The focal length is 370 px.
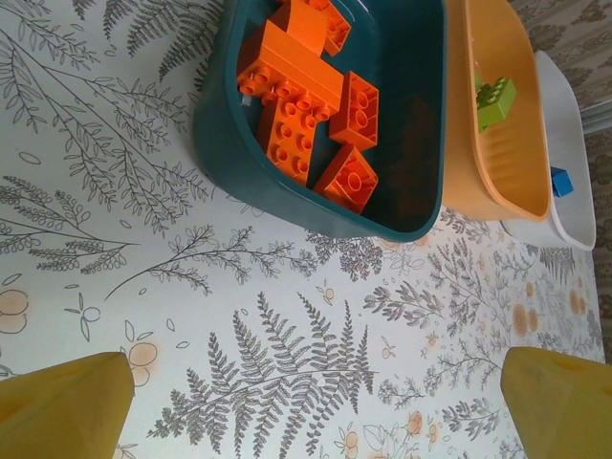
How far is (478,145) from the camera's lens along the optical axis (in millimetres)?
292

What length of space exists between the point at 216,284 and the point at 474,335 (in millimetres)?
288

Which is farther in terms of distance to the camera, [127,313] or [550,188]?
[550,188]

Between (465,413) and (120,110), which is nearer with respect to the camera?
(120,110)

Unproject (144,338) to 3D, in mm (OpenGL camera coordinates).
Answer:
(-79, -52, -179)

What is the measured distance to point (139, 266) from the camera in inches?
7.17

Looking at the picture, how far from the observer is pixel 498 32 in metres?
0.427

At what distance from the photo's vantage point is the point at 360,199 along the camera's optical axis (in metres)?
0.262

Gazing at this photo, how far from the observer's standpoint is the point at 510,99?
1.244 ft

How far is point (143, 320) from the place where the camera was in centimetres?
18.0

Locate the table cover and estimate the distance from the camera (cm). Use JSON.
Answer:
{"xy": [287, 316], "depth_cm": 23.4}

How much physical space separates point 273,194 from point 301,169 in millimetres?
54

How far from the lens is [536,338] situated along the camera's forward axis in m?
0.476

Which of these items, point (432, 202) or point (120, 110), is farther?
point (432, 202)

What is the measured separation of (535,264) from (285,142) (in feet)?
1.459

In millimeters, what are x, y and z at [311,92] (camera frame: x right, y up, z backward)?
(1, 85, -229)

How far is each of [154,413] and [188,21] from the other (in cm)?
21.7

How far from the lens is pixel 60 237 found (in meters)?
0.163
